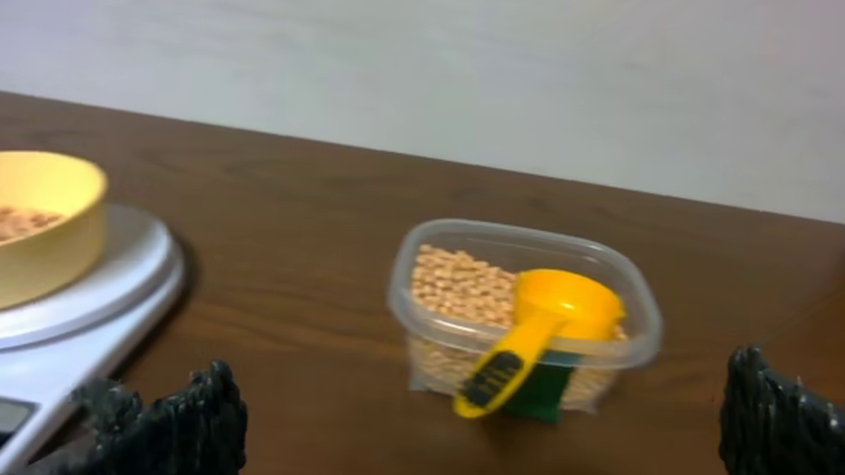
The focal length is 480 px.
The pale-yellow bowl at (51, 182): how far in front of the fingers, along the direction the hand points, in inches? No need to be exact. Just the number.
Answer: 9
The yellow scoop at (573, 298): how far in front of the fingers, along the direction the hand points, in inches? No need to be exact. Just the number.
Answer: 8
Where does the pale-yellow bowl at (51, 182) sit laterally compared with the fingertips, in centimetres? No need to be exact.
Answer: 28 to the left
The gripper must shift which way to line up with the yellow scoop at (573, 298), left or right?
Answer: right
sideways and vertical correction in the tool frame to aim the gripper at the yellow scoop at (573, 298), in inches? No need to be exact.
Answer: 3 to the right, 4 down
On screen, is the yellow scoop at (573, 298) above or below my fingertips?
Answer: above
